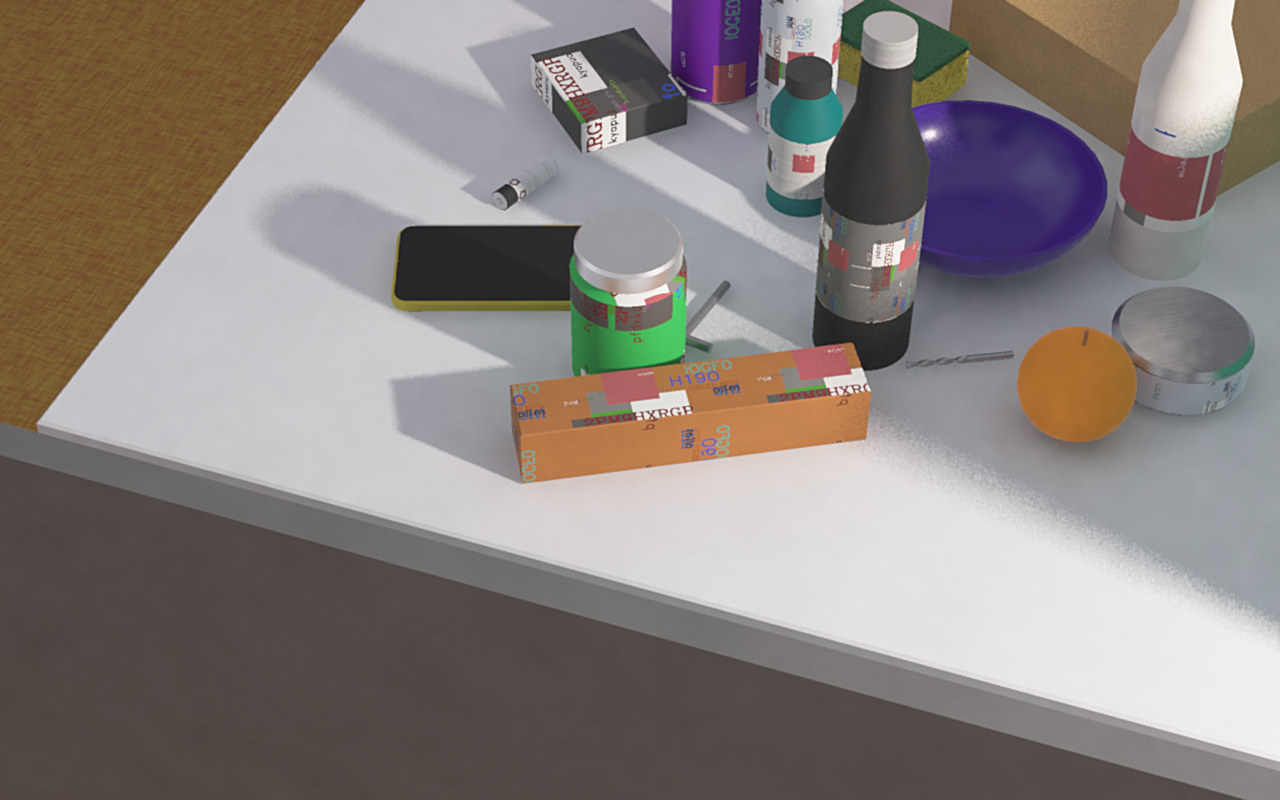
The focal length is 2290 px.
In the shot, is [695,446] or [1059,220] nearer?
[695,446]

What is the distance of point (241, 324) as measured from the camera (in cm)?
142.4

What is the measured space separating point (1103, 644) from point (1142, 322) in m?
0.230

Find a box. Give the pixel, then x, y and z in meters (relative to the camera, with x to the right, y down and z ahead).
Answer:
(689, 412), at (0.028, 0.007, 1.312)

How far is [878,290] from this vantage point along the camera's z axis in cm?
135.1

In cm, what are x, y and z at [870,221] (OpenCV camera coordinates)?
(13.2, -10.2, 131.4)

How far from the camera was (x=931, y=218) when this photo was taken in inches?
58.84

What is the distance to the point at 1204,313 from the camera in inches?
54.43

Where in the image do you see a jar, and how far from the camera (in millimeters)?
(627,293), 1310 millimeters

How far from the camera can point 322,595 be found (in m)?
1.109

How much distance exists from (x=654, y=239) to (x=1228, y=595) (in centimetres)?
37.9

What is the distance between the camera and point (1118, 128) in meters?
1.540

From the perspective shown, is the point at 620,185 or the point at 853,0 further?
the point at 853,0

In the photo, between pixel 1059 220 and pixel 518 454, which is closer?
pixel 518 454

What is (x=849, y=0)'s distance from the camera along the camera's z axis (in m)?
1.680

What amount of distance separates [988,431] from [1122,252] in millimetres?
181

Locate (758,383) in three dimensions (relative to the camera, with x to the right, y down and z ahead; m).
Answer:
(0.069, -0.010, 1.330)

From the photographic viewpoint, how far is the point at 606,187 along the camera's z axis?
1522mm

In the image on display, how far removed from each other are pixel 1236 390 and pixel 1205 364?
0.031m
